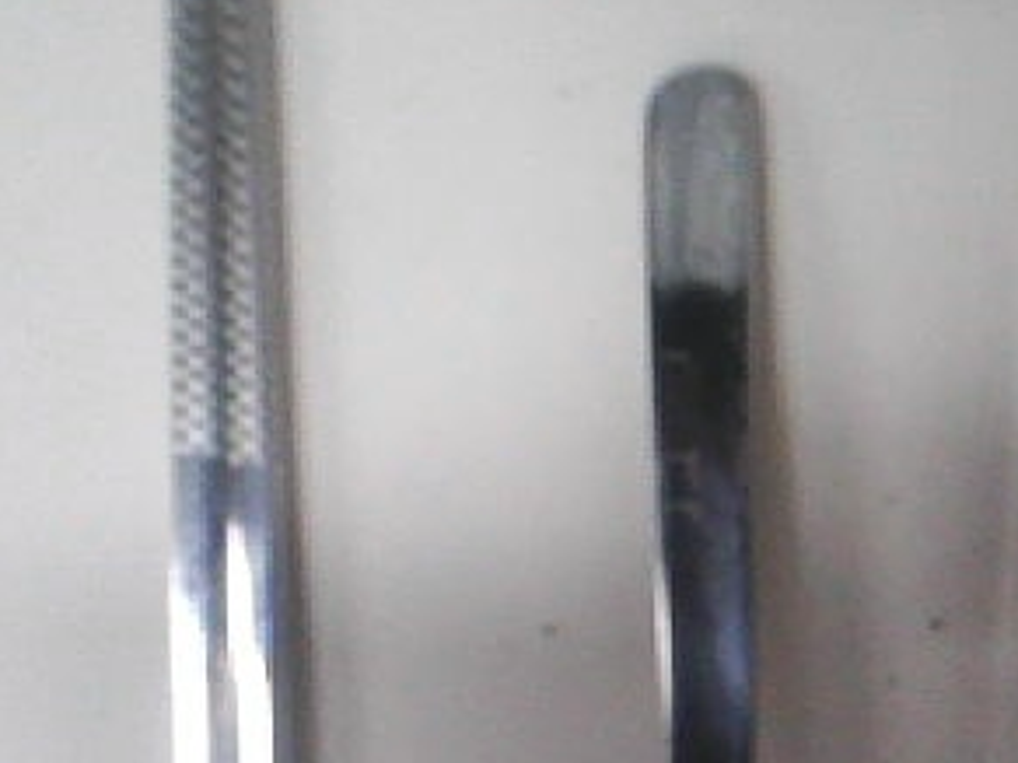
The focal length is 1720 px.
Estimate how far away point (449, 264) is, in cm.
14.3
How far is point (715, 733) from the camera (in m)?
0.148
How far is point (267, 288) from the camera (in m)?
0.144
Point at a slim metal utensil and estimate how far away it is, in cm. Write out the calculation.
Pixel: (236, 603)
Opposite edges: (172, 570), (291, 569)
Size in the image = √((291 - 172)² + (570 - 569)²) = 119 px
Actual size ≈ 1.0 cm
Depth = focal length · actual size / size in the image = 1720 · 1.0 / 119 = 14.5 cm
